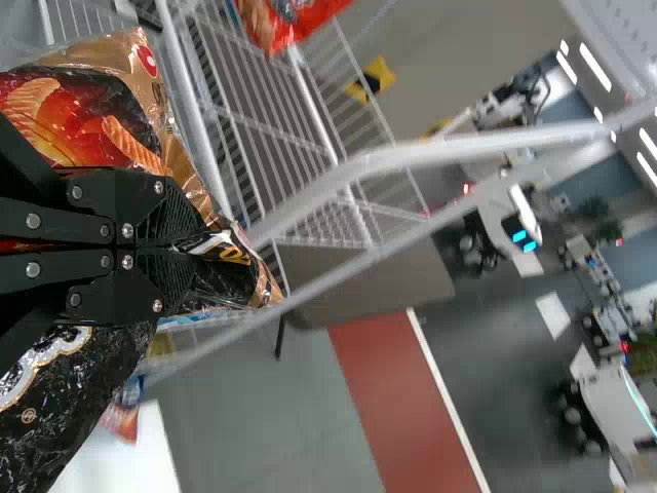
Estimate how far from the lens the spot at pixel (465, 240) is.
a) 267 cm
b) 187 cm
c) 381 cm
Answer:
c
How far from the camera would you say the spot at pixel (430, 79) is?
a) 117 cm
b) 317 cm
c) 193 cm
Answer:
c
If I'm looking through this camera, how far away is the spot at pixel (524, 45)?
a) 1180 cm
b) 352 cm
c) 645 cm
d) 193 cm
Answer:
d
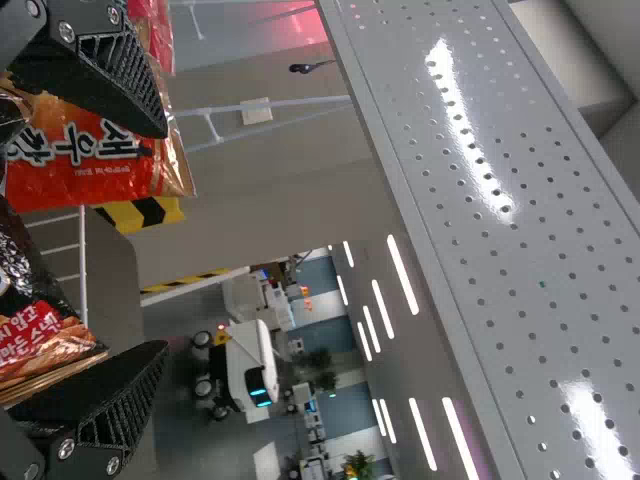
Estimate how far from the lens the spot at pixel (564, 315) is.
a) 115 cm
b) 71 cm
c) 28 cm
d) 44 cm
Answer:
c
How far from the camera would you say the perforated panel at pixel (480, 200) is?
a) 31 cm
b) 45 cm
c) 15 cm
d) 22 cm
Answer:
a
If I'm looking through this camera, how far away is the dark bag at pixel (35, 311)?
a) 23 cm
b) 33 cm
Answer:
a
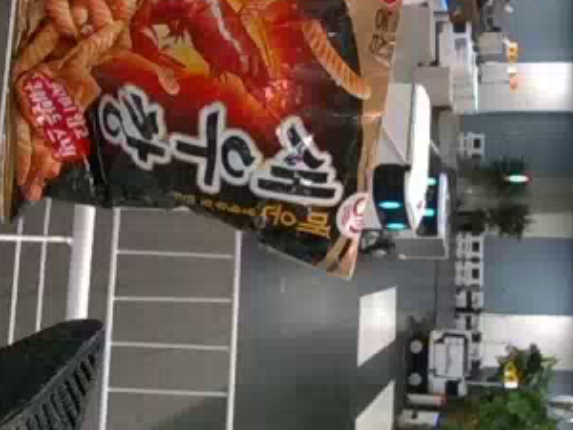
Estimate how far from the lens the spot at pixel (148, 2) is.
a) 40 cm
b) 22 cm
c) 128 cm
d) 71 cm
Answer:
a
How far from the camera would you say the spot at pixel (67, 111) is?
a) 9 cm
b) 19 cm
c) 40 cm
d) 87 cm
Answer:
c
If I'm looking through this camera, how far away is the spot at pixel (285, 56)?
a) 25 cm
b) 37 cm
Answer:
b
